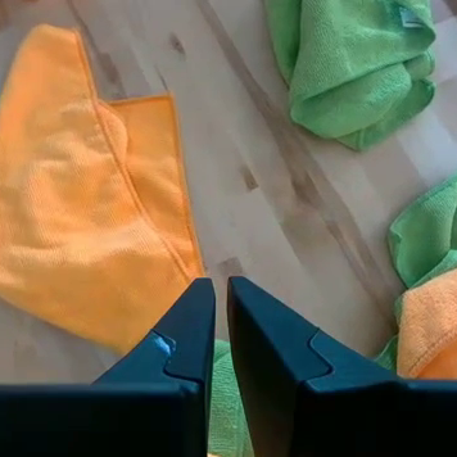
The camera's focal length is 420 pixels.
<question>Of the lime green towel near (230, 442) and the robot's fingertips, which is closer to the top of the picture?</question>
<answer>the robot's fingertips</answer>
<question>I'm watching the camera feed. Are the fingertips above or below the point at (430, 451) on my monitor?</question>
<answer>above</answer>
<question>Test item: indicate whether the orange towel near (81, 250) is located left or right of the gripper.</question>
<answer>left</answer>
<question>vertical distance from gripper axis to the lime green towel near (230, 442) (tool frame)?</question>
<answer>0.167 m down</answer>
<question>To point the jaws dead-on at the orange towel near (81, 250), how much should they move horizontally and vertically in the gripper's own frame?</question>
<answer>0.091 m left, then 0.070 m down</answer>
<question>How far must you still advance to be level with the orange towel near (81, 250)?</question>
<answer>approx. 0.191 m</answer>
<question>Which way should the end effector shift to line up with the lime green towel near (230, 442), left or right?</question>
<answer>right</answer>
